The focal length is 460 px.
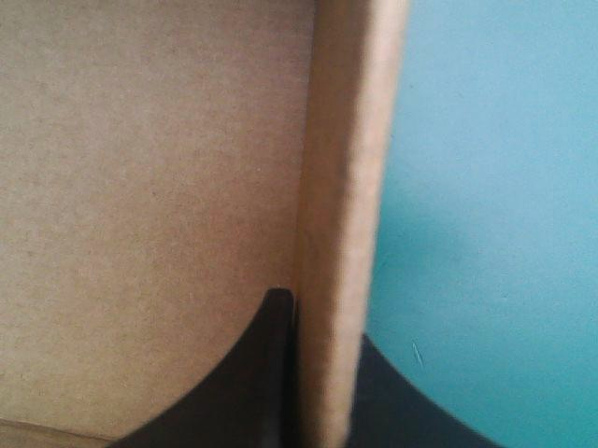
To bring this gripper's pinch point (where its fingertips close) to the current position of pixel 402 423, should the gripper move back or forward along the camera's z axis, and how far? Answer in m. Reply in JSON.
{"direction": "back", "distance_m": 0.057}

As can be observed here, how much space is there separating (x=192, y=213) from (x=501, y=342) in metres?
0.115

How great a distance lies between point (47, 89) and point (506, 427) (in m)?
0.195

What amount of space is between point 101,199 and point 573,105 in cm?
15.6

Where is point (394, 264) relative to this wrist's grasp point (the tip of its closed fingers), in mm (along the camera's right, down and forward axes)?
(32, -10, 39)

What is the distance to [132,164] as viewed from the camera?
152 mm

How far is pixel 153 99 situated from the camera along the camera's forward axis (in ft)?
0.486

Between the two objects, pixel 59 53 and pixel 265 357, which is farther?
pixel 59 53

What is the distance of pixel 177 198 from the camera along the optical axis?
0.500 feet

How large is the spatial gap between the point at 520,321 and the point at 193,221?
117mm

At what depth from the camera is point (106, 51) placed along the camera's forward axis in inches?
5.78

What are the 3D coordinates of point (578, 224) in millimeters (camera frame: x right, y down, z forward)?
(93, 7, 154)

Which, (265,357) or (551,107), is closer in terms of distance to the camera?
(265,357)

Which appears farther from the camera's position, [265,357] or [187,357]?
[187,357]

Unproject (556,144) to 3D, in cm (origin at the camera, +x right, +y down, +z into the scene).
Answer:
(8.4, -1.9, 15.1)

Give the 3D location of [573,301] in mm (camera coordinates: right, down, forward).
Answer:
(93, 34, 158)

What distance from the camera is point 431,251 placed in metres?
0.160

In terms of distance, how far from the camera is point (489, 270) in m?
0.159

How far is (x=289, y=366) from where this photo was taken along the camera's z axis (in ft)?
0.325

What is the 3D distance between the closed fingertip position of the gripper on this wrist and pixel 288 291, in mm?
12

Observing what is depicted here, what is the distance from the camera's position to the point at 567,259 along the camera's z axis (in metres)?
0.156

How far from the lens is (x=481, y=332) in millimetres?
162

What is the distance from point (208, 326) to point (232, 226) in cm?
3.6

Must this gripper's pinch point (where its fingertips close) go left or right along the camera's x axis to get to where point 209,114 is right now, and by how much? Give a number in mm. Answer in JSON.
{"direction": "left", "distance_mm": 30}
